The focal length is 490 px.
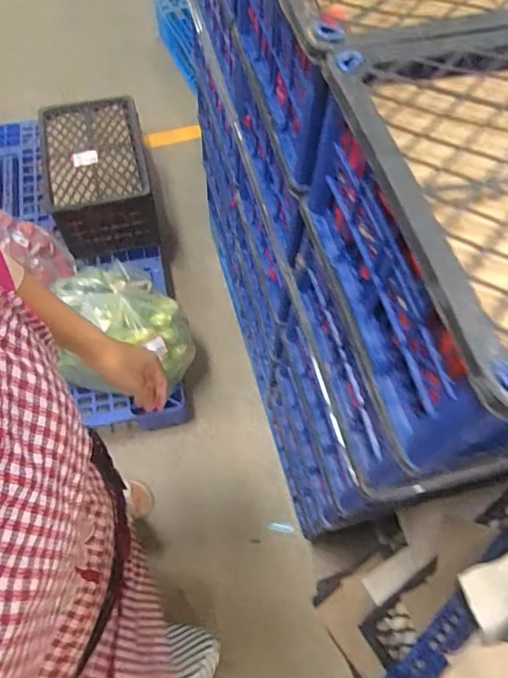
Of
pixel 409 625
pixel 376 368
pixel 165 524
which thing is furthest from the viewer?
pixel 165 524

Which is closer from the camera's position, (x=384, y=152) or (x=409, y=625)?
(x=384, y=152)

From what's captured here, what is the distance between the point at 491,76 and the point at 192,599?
1.293 m

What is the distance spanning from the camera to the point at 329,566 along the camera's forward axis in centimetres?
127.0

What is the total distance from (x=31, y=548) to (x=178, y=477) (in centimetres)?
116.2

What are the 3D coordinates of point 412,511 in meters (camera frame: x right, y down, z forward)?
(0.333, 0.362, 1.028)

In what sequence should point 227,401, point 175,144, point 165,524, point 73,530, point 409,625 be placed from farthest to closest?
1. point 175,144
2. point 227,401
3. point 165,524
4. point 409,625
5. point 73,530

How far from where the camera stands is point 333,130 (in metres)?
0.450

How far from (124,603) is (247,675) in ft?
2.292

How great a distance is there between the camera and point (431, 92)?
16.06 inches

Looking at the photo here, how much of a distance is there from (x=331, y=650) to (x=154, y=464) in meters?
0.660

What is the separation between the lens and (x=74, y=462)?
0.341 m

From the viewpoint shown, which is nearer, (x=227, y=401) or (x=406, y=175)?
(x=406, y=175)

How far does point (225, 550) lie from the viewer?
1.322 meters

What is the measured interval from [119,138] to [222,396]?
85.1 centimetres

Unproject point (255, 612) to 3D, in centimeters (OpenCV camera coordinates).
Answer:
(0.3, 69.8, 124.7)

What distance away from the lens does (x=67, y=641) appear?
42.2 cm

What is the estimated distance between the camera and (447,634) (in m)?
0.884

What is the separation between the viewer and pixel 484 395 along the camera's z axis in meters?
0.280

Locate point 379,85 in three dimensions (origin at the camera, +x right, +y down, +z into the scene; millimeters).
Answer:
(103, -207, 400)

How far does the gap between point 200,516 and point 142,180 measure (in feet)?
3.180

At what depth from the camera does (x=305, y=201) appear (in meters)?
0.566
